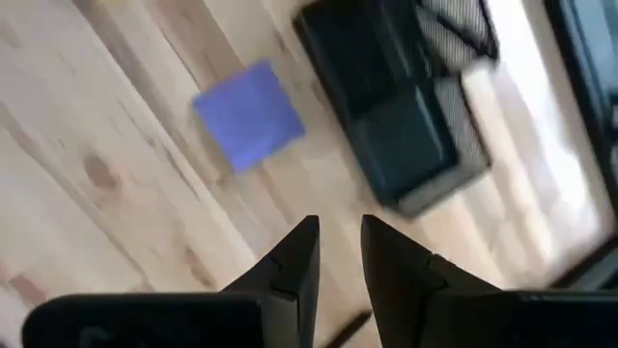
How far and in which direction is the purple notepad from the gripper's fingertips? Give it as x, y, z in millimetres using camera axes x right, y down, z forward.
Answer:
[-70, -73, 177]
